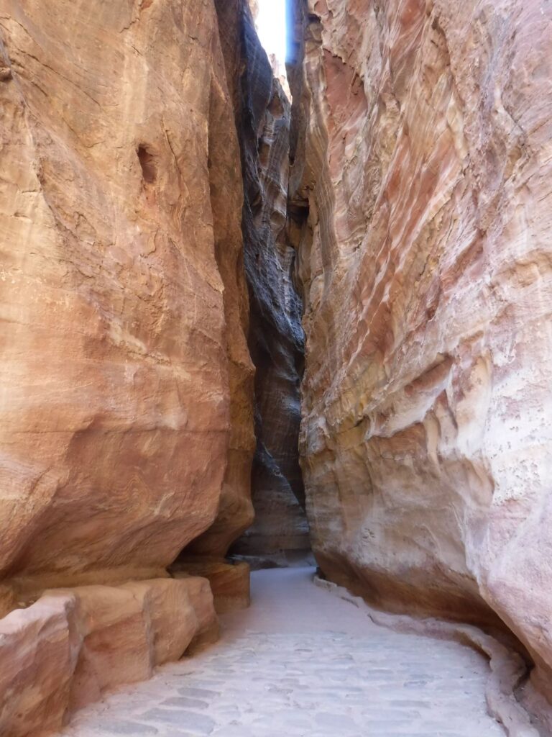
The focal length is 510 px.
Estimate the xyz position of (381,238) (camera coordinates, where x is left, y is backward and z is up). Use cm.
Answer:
(-161, -774, 198)

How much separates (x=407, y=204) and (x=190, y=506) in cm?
465

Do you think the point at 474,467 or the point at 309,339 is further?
the point at 309,339

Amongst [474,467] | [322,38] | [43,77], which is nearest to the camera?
[474,467]

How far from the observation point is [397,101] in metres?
7.97

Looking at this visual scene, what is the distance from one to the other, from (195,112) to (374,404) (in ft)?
15.8

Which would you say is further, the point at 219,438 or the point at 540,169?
the point at 219,438

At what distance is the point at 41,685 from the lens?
119 inches

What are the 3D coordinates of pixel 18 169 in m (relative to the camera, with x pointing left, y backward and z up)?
(2.11, -4.15, 1.63)

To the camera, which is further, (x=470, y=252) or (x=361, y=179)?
(x=361, y=179)

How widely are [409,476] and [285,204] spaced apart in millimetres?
20317

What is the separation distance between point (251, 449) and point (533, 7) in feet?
25.9

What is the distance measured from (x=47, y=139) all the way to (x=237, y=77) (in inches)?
434

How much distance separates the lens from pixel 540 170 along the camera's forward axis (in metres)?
3.46

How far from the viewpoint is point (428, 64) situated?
6.19 metres

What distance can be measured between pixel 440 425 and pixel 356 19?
9.80 metres

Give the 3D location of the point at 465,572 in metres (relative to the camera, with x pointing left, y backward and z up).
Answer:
(-1.83, -4.89, -1.97)

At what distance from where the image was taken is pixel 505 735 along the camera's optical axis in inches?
114

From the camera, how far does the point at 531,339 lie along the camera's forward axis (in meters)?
3.34

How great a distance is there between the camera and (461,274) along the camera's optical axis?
15.5ft

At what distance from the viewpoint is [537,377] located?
3215 mm

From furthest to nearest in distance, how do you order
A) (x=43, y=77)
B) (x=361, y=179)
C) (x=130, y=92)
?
(x=361, y=179) > (x=130, y=92) > (x=43, y=77)

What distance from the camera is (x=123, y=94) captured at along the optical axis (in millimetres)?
5824
